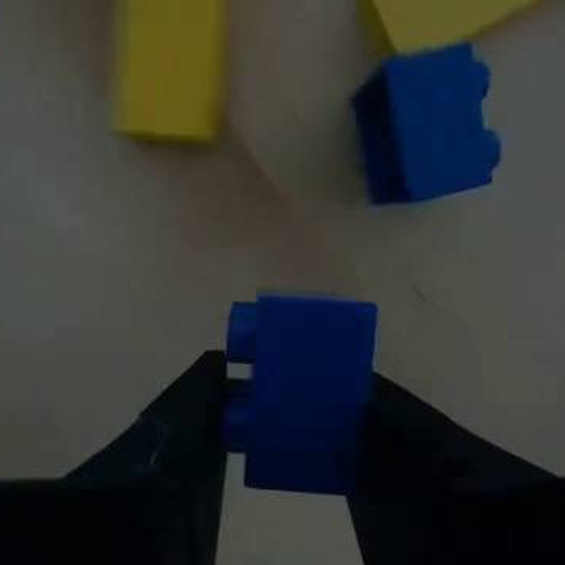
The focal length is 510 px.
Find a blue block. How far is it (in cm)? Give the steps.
Position in the image: (427, 142)
Endpoints: (414, 55), (439, 194)
Size in the image = √((439 − 414)² + (194 − 55)²) = 141 px
True size ≈ 3.1 cm
Depth = focal length × true size / size in the image = 510 × 3.1 / 141 = 11.2 cm
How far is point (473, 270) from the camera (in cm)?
14.8
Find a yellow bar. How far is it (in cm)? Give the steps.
Position in the image: (170, 49)
Endpoints: (118, 71), (223, 71)
Size in the image = 223 − 118 = 105 px
True size ≈ 2.6 cm
Depth = focal length × true size / size in the image = 510 × 2.6 / 105 = 12.6 cm
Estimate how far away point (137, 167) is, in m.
0.14
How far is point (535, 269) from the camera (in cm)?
14.8
